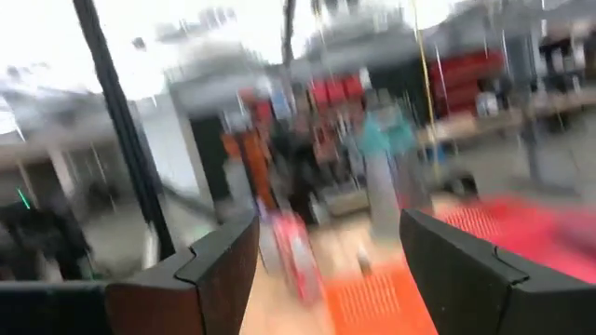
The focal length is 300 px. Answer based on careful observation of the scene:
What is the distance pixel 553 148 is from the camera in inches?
120.56

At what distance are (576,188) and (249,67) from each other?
3054 mm

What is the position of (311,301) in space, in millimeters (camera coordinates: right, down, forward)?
(17, 194, 437)

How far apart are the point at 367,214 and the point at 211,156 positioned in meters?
2.923

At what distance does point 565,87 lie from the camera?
2.611m

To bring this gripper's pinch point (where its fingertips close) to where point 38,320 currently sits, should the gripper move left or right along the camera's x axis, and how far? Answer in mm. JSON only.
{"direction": "left", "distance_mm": 42}

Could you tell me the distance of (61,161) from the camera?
3.048 m

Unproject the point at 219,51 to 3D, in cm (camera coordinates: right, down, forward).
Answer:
(-85.1, -123.4, 317.0)

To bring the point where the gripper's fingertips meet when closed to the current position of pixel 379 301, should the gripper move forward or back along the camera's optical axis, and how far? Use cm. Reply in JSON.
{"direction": "forward", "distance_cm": 27.6}

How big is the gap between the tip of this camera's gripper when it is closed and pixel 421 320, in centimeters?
31.2

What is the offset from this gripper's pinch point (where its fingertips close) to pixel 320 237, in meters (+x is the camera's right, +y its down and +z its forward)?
(0.035, 0.131, 0.542)

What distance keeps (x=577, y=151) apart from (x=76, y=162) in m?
5.066

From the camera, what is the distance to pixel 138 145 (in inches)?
28.12

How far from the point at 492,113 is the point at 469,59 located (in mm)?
895

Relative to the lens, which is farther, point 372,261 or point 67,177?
point 67,177

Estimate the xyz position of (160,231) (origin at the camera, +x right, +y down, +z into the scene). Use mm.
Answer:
(-345, 156, 744)

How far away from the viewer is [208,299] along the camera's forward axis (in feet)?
0.207

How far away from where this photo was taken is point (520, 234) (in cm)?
40.8

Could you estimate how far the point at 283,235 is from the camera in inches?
18.54

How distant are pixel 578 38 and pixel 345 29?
217.2cm

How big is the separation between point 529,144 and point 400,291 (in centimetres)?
299.1

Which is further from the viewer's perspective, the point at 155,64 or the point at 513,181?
the point at 155,64

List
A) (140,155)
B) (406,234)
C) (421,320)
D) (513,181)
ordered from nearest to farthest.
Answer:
(406,234) → (421,320) → (140,155) → (513,181)

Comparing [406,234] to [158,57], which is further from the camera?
[158,57]

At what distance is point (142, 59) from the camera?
314.5cm

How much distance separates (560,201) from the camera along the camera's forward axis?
2114mm

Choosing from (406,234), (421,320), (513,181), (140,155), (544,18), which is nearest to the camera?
(406,234)
